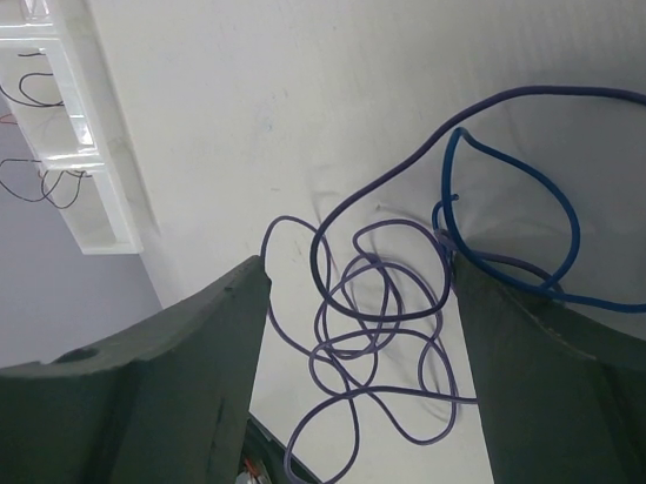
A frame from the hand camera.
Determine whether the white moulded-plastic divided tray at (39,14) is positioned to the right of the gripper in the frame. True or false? False.
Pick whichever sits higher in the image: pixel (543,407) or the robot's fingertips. In the image, the robot's fingertips appear higher than pixel (543,407).
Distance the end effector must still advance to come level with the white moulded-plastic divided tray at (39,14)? The white moulded-plastic divided tray at (39,14) is 28.1 cm ahead.
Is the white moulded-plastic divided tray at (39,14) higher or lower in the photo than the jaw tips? In the photo, the white moulded-plastic divided tray at (39,14) appears higher than the jaw tips.
